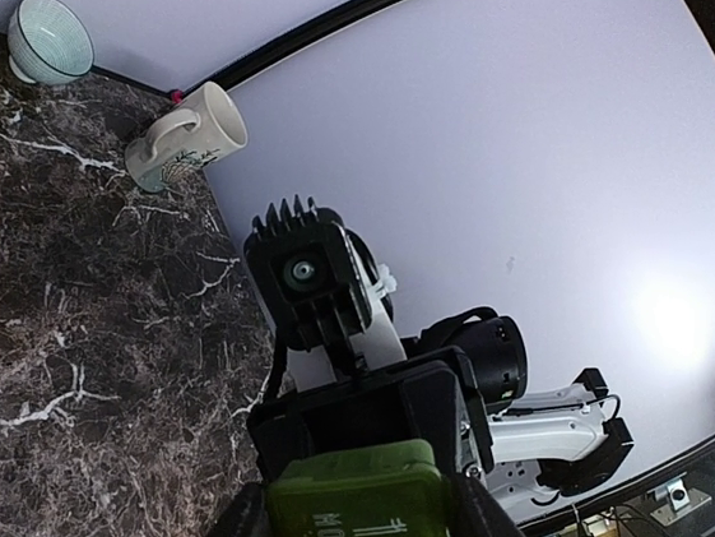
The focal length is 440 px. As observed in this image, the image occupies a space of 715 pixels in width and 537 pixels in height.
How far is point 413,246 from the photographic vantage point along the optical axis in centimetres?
71.0

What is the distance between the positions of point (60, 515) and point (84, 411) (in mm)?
93

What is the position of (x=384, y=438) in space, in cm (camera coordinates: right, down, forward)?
(1.1, 6.8, 16.7)

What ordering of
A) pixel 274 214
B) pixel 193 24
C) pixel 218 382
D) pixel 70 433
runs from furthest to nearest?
pixel 193 24 > pixel 218 382 > pixel 70 433 > pixel 274 214

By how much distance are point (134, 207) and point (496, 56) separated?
601 millimetres

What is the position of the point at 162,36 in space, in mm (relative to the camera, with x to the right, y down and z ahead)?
(-279, -333, 525)

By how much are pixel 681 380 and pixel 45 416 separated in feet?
3.001

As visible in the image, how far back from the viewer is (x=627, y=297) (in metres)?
0.645

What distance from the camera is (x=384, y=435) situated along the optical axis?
167 millimetres

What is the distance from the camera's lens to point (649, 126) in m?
0.609

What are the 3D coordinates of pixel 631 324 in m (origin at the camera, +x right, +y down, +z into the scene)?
(0.470, 0.096, 0.647)

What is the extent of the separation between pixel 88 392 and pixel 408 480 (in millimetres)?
339

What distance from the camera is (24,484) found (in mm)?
216

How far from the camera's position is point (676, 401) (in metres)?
0.637

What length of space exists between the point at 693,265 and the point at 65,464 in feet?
2.951

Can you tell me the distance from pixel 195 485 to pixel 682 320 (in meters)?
0.787

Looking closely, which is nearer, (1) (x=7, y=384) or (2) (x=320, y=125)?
(1) (x=7, y=384)

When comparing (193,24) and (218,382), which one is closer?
(218,382)

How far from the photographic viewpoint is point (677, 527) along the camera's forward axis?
55.9 centimetres

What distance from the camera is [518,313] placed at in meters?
0.685

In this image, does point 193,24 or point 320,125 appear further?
point 320,125

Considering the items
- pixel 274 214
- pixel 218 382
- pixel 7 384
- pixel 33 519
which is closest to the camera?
pixel 274 214

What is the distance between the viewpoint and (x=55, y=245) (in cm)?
33.4
